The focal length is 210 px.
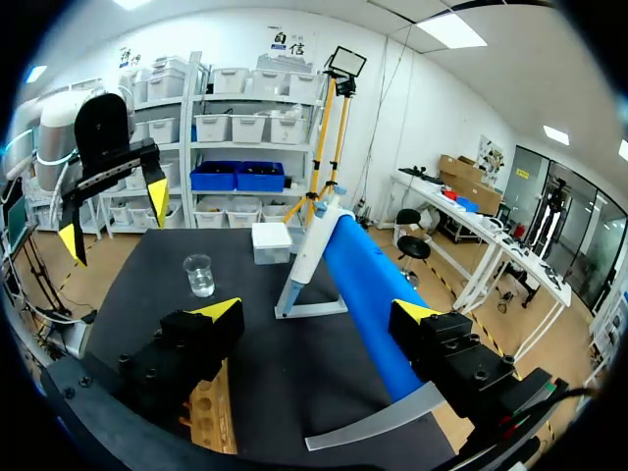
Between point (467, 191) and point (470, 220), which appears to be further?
point (467, 191)

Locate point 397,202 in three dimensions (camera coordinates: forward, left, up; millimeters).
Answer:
(2861, -1162, 388)

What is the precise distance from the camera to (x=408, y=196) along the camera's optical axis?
281.5cm

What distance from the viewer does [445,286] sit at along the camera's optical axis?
1752mm

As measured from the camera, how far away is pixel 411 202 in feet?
9.449

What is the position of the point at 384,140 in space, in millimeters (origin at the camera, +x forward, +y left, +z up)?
(2400, -845, 1135)

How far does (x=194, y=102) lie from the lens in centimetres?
131.3

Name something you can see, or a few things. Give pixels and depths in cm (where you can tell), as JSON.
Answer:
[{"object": "white box", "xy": [272, 238], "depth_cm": 56.3}, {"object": "grey stand", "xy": [311, 306], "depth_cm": 43.5}, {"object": "long blue cylinder", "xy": [367, 294], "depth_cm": 18.3}, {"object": "white pipette", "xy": [311, 240], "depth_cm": 26.7}, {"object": "wooden rack", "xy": [212, 418]}]

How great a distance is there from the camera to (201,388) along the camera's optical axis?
17.7cm

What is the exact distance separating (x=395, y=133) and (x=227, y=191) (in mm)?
2165

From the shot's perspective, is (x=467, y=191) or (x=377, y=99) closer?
(x=377, y=99)

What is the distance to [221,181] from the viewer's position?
5.200ft

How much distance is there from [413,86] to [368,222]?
2047mm

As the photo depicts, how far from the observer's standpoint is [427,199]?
181.1cm

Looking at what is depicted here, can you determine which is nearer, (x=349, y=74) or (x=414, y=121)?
(x=349, y=74)

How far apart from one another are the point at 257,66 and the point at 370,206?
2.291 m

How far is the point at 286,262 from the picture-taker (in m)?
0.583

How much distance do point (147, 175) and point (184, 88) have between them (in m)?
1.758
